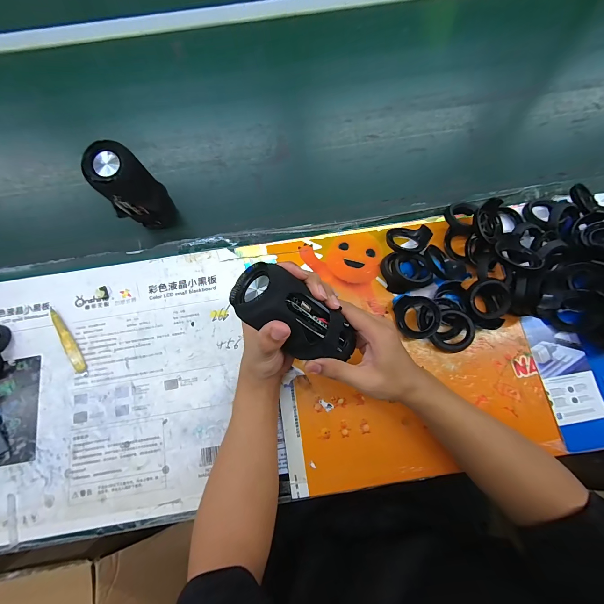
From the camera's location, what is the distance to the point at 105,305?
0.45 metres

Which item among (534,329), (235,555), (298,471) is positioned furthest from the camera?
(534,329)

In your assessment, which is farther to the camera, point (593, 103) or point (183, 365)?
point (593, 103)

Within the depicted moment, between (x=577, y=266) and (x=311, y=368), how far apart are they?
1.405 ft

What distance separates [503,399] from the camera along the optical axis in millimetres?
406

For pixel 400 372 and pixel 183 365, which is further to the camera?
pixel 183 365

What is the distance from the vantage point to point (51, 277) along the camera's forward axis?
1.484ft

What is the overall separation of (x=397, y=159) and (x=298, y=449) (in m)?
0.51

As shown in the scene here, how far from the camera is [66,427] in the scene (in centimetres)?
40.7

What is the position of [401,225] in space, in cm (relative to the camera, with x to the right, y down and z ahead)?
(16.6, -12.9, 47.4)

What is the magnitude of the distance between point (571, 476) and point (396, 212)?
414mm

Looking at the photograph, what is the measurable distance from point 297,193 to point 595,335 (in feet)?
1.64

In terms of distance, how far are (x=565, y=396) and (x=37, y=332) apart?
31.01 inches

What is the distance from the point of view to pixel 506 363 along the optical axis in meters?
0.42

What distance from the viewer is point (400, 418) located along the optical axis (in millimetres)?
402

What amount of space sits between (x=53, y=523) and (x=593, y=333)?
0.79 metres

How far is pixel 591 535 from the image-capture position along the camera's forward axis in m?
0.27

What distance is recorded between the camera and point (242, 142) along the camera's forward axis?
53.0 centimetres

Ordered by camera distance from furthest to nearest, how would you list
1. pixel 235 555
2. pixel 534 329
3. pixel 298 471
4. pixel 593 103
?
pixel 593 103 → pixel 534 329 → pixel 298 471 → pixel 235 555

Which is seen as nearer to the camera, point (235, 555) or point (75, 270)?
point (235, 555)

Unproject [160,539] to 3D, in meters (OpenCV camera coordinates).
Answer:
(-0.231, 0.387, 0.461)

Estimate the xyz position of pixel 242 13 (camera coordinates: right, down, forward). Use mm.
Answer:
(-137, -662, 650)

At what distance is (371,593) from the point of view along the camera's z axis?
0.28m
